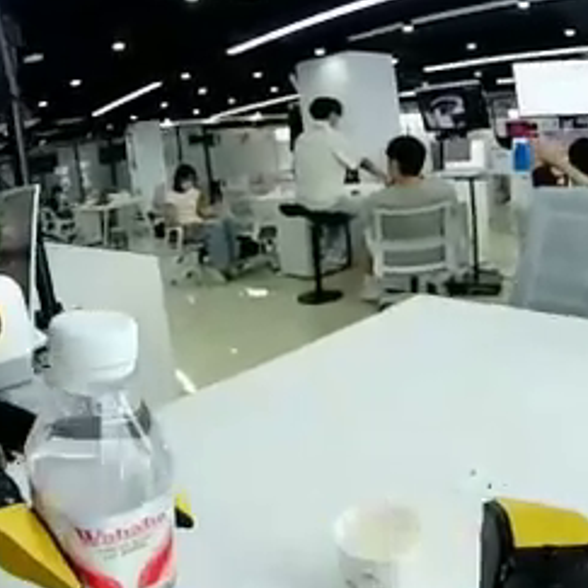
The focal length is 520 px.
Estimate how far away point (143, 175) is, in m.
5.515
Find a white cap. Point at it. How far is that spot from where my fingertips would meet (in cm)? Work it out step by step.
Where the fingertips would meet: at (270, 491), depth ≈ 12.8 cm
White cap: at (93, 344), depth ≈ 16.6 cm
Ahead = object depth − fingertip depth = 16.6 − 12.8 = 3.8 cm
Right of the fingertips ≈ -5.6 cm
Down from the fingertips ≈ -3.4 cm
Distance = √(ahead² + right² + down²) = √(3.8² + (-5.6)² + (-3.4)²) = 7.6 cm
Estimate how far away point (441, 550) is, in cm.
42.0
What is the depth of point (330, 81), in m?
5.571
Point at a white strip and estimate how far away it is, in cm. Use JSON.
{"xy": [323, 18], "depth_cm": 478.6}
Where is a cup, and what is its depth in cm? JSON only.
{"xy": [378, 535], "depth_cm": 37.3}
